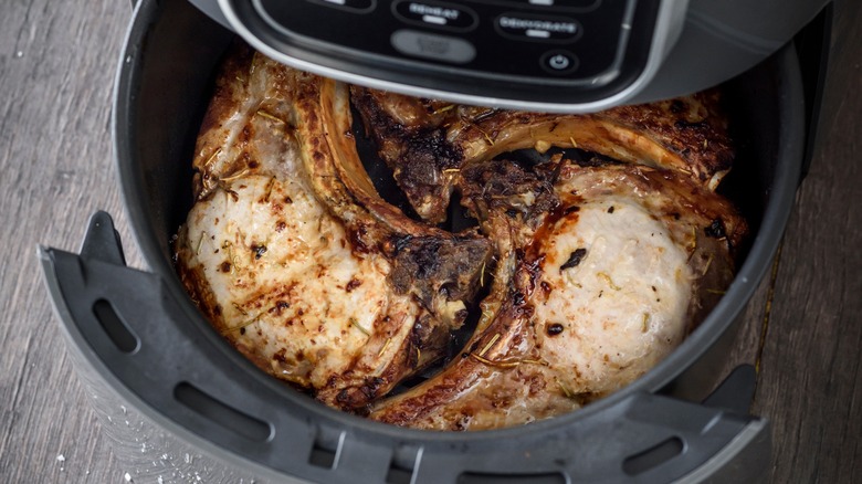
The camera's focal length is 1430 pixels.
The control panel button at (538,28) vs pixel (621,148), which is nearer the lens?
control panel button at (538,28)
What's the camera's distance to the basket vent slot at (222,413) in inches?
16.0
How far is it from the control panel button at (538,28) over to the basket vent slot at (222,413) in inches?
5.5
What is the Euclidean distance between pixel (462,149) and pixel (621,148) in inches?
2.1
Find the distance between pixel (435,179) and pixel (608,334). Use inches.
3.2
How far back from the lens is pixel (462,149) in inches?
19.2
